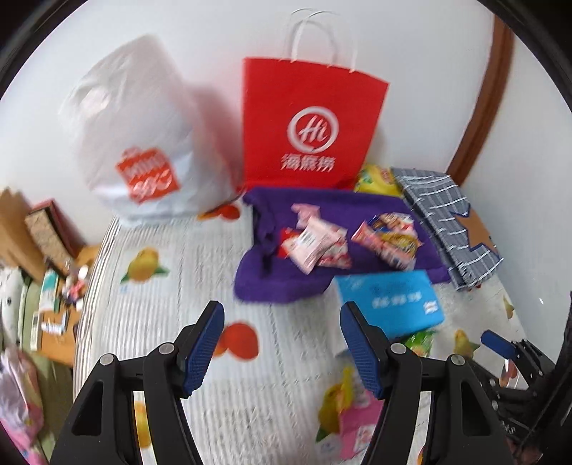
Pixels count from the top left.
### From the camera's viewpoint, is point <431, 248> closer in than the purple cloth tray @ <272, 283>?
nope

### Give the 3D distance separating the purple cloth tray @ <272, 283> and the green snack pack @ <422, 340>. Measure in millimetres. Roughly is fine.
approx. 207 mm

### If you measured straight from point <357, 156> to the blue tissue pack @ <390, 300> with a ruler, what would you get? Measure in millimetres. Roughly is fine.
approx. 268 mm

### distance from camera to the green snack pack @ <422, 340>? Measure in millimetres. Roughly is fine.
approx. 217 mm

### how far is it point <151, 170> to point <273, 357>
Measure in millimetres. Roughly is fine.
approx. 312 mm

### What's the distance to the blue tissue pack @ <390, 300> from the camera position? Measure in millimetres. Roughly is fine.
approx. 237 mm

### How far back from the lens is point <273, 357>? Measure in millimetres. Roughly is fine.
approx. 240 mm

